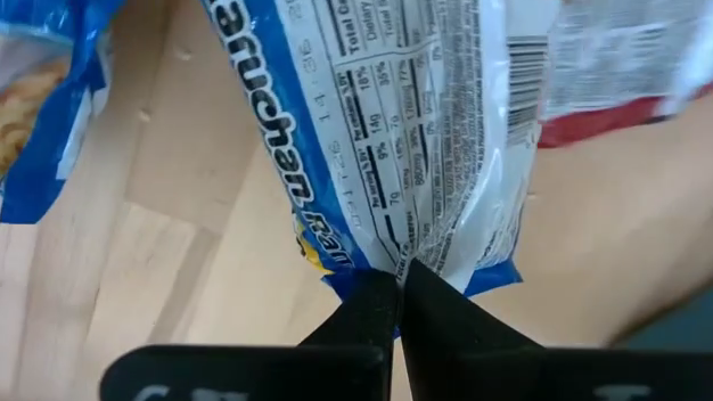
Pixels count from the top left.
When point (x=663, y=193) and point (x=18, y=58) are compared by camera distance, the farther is point (x=663, y=193).
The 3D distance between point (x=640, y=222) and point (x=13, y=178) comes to 28.1 cm.
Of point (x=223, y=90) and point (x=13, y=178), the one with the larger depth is point (x=223, y=90).
